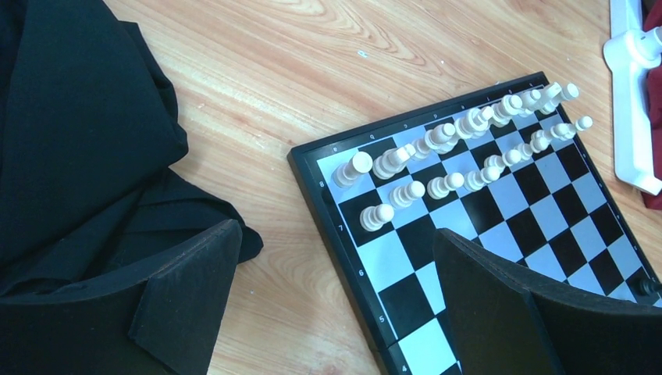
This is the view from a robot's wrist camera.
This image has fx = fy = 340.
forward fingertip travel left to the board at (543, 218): 8 cm
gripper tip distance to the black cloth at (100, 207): 12 cm
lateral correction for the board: Right 17 cm
